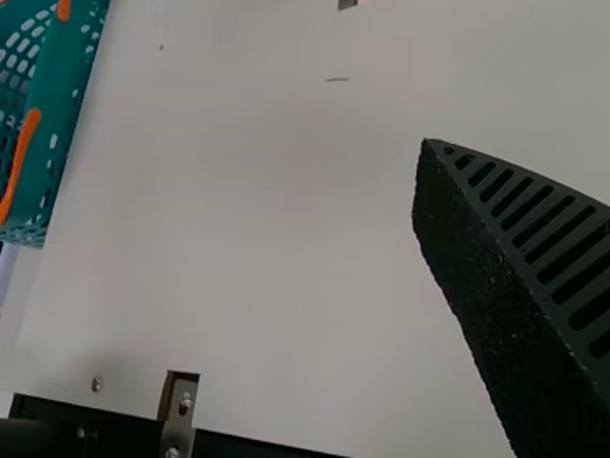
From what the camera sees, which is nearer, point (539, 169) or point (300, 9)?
point (539, 169)

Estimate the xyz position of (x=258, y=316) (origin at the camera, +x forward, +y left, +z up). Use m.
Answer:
(0.510, 0.037, -0.067)

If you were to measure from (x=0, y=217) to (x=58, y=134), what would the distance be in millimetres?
116

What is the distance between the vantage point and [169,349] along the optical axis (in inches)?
21.89

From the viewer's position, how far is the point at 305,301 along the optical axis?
48.9cm

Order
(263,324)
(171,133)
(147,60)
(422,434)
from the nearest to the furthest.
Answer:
1. (422,434)
2. (263,324)
3. (171,133)
4. (147,60)

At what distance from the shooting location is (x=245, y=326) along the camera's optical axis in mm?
515

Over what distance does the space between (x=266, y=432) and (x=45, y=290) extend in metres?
0.344

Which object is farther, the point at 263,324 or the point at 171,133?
the point at 171,133

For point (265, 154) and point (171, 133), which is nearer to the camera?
point (265, 154)

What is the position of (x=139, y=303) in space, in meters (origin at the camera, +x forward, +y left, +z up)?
(0.597, 0.153, -0.068)

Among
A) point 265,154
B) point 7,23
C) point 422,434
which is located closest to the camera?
point 422,434

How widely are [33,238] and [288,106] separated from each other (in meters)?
0.422

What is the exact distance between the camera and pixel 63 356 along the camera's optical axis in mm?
639

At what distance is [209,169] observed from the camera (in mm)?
595

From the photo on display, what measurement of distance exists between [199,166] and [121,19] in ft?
0.965

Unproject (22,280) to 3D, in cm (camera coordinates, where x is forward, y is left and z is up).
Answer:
(81.7, 36.6, -6.7)

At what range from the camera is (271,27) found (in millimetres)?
603

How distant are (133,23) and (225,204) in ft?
1.061

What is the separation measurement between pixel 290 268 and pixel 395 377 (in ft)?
0.395

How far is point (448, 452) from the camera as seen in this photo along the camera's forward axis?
0.399 meters

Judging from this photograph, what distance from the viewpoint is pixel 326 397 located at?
456 millimetres

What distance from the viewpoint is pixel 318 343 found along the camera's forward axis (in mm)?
472
